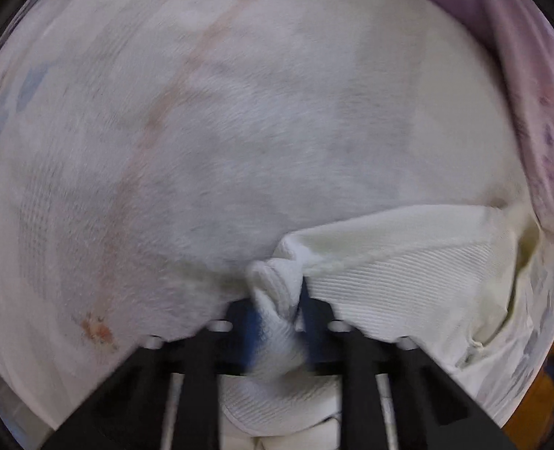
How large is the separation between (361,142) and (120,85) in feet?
0.506

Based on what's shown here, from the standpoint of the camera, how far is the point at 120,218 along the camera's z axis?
104 millimetres

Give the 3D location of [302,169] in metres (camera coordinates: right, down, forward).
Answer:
(0.013, -0.029, 0.113)

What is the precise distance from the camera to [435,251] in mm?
115

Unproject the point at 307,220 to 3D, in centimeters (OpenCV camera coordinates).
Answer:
(1.5, -0.2, 11.5)

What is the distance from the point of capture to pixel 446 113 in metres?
0.122

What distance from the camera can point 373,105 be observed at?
0.377 ft

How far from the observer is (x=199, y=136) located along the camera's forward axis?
0.348 ft

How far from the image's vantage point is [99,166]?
10.0 cm

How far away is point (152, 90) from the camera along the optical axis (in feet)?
0.327

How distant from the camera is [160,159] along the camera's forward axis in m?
0.105

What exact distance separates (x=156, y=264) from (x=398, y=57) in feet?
0.696

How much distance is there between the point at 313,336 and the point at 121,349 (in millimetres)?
131

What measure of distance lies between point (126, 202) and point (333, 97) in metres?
0.130

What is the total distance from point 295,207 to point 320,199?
1.4 cm

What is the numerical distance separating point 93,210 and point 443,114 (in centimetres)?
24.8

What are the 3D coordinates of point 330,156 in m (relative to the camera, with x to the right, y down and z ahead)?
(0.028, -0.036, 0.114)

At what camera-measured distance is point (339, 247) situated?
11.3cm
